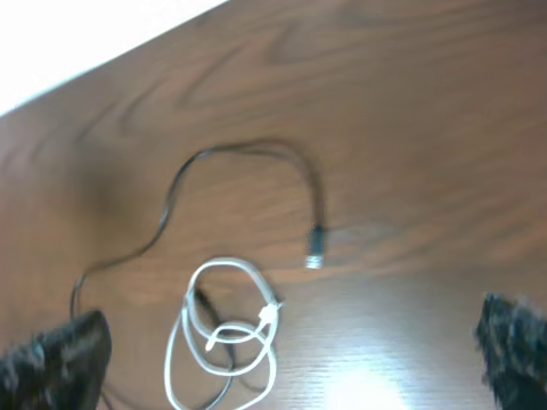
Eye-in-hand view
[request] I'm trying to tell which is farther from the camera, the spot at pixel (55, 249) or the spot at pixel (522, 276).
[reply] spot at pixel (55, 249)
[request] I'm trying to tell which is farther from the camera, the spot at pixel (199, 265) or the spot at pixel (516, 278).
[reply] spot at pixel (199, 265)
[request] I'm trying to tell which is farther from the camera, the spot at pixel (446, 40) or the spot at pixel (226, 154).
[reply] spot at pixel (226, 154)
[request] What is the depth value of the spot at pixel (328, 41) in cm?
[reply] 39.6
[request] The spot at pixel (446, 40) is how far from the spot at pixel (328, 41) in cm?
[reply] 11.8
